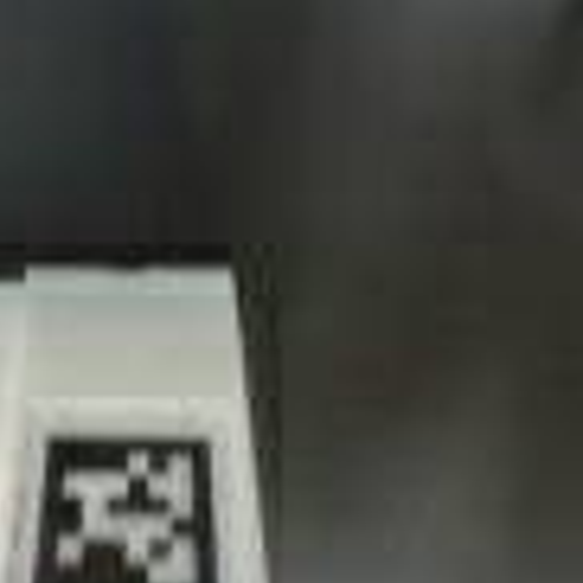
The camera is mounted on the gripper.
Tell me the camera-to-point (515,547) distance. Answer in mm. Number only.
169

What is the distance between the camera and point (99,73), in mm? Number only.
140

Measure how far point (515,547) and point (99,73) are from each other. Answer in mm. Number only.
79

